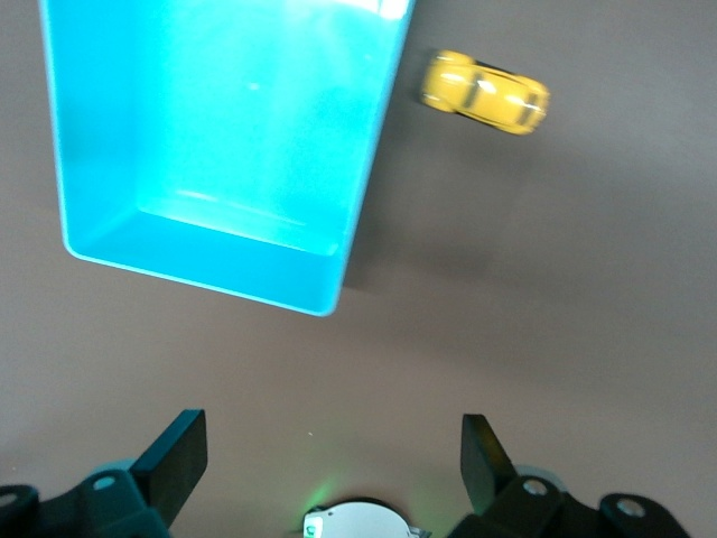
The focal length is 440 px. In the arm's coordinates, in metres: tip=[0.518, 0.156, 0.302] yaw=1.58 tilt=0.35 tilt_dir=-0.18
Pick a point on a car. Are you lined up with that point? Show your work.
Car: at (486, 94)
Going straight down, the gripper lands at: (371, 209)
Error right in the image ≈ 0.100 m
Error up in the image ≈ 0.109 m
Image right, in the arm's axes = (cos(yaw), sin(yaw)) = (cos(1.58), sin(1.58)) = (-0.009, 1.000)
Image up, in the arm's axes = (-sin(yaw), cos(yaw)) = (-1.000, -0.009)
Move = error right × image right + error up × image up = 0.100 × (-0.009, 1.000) + 0.109 × (-1.000, -0.009) = (-0.110, 0.099) m
Target = tip + move = (0.518, 0.156) + (-0.110, 0.099) = (0.408, 0.255) m
Length of the move = √((-0.110)² + 0.099²) = 0.148 m
Lined up (within 0.02 m)? 0.148 ≥ 0.02, so no
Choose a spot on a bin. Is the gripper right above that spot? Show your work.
Bin: at (213, 242)
Going straight down, the gripper lands at: (371, 209)
Error right in the image ≈ -0.161 m
Error up in the image ≈ -0.028 m
Image right, in the arm's axes = (cos(yaw), sin(yaw)) = (cos(1.58), sin(1.58)) = (-0.009, 1.000)
Image up, in the arm's axes = (-sin(yaw), cos(yaw)) = (-1.000, -0.009)
Move = error right × image right + error up × image up = -0.161 × (-0.009, 1.000) + (-0.028) × (-1.000, -0.009) = (0.029, -0.161) m
Target = tip + move = (0.518, 0.156) + (0.029, -0.161) = (0.547, -0.005) m
Length of the move = √(0.029² + (-0.161)²) = 0.164 m
Lined up (within 0.02 m)? 0.164 ≥ 0.02, so no
